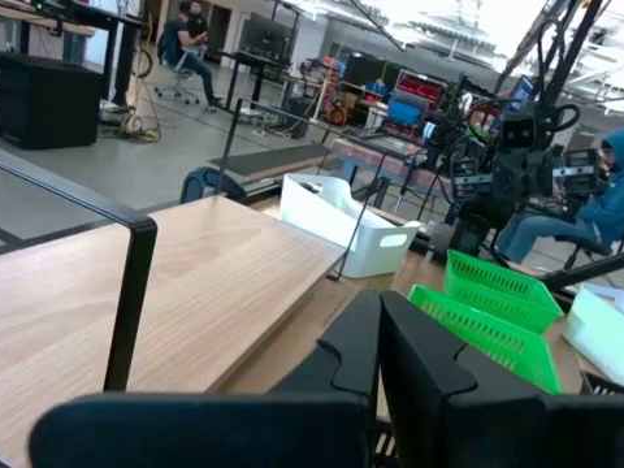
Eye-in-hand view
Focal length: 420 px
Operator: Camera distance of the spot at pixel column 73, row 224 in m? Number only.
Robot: 2.37
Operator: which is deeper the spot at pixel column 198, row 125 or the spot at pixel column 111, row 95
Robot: spot at pixel column 198, row 125
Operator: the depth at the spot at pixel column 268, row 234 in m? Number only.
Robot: 0.53
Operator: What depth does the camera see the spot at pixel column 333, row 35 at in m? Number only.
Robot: 3.82
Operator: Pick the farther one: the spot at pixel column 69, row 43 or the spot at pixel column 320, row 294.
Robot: spot at pixel column 69, row 43
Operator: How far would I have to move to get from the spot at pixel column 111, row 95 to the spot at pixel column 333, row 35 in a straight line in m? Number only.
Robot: 2.09
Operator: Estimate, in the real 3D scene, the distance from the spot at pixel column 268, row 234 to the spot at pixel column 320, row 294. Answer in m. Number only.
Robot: 0.10
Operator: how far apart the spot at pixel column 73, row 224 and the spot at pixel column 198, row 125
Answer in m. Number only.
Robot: 2.80
